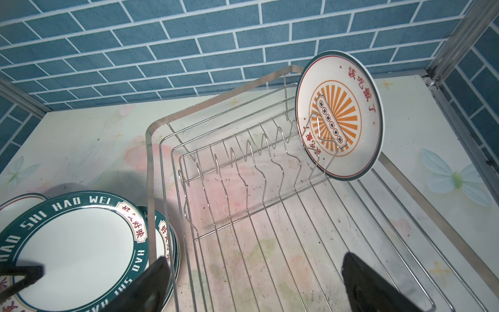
If the robot shifts sideways to the camera's left, does it go toward or away from the green-rimmed white round plate at 82,233? Toward.
If each half of the frame held a separate inventory, which half's inventory, left or right, would contain the round white sunburst plate at 336,82? Right.
With the gripper at the image centre, which of its sides is more likely to bump the green-rimmed white round plate at 82,233, right or left? Left.
